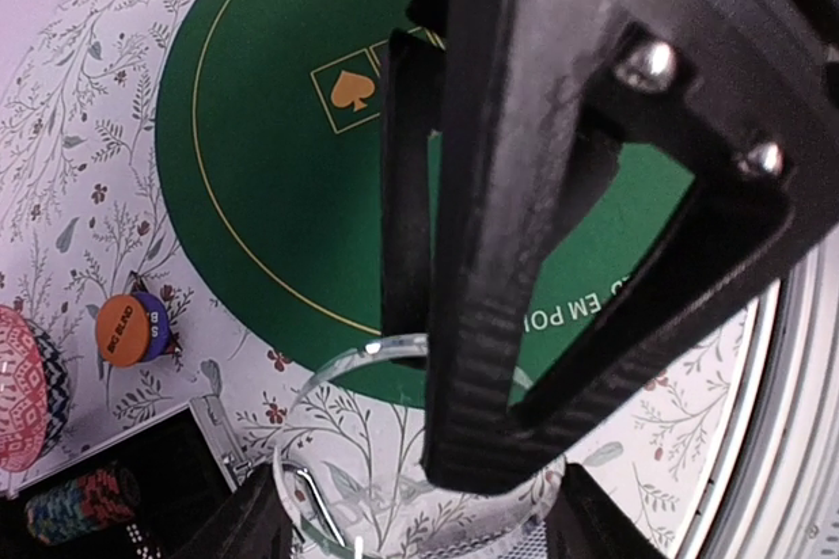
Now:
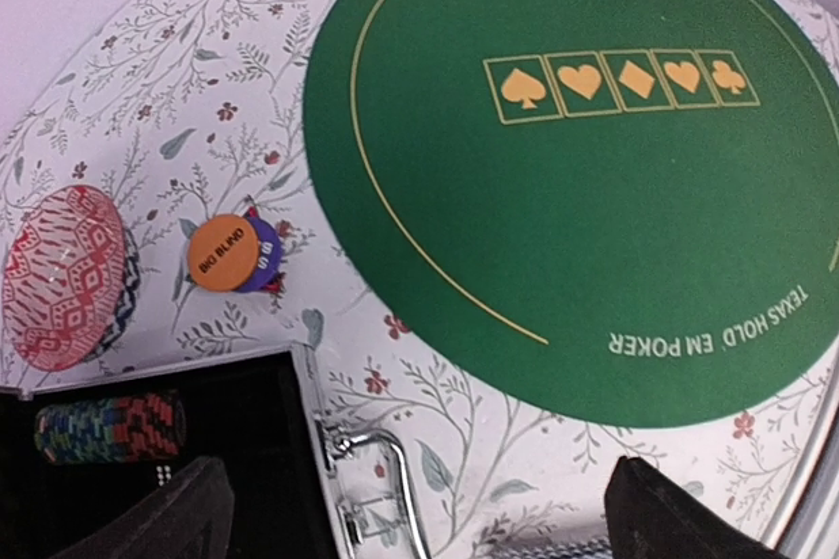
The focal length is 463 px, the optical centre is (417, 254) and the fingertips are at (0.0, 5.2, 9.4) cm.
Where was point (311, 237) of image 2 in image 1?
[190, 294]
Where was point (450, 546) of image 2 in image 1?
[381, 550]
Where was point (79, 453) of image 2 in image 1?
[64, 532]
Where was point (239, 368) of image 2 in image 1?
[156, 431]
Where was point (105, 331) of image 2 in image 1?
[47, 428]
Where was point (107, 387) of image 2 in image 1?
[69, 470]
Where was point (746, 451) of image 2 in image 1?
[663, 400]
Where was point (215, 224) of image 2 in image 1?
[110, 306]
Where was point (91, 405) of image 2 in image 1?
[60, 489]
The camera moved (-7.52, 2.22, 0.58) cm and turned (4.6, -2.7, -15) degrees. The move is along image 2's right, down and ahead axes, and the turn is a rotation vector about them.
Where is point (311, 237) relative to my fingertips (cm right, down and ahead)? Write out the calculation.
Same point in image 1: (190, 294)
Lens distortion: too large to triangulate
Depth by eye ≈ 27.8 cm
Right of the camera = (x - centre x) * depth / focal length = (311 - 417) * 27.8 / 463 = -6.4 cm
Down from the camera = (y - centre y) * depth / focal length = (237 - 254) * 27.8 / 463 = -1.0 cm
Offset = (right, down, depth) - fingertips = (-6.4, -1.0, 27.8) - (0.0, 5.2, 9.4) = (-6.4, -6.2, 18.4) cm
Would the fingertips close on that exact spot? no
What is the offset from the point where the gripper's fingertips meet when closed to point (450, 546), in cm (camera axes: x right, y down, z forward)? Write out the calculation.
Same point in image 1: (381, 550)
Lens distortion: too large to triangulate
Depth by eye ≈ 22.1 cm
Right of the camera ≈ 1.8 cm
Down from the camera ≈ 16.1 cm
Offset = (right, down, depth) - fingertips = (1.8, 16.1, 22.1) - (0.0, 5.2, 9.4) = (1.8, 10.9, 12.7) cm
Would the fingertips close on that exact spot? no
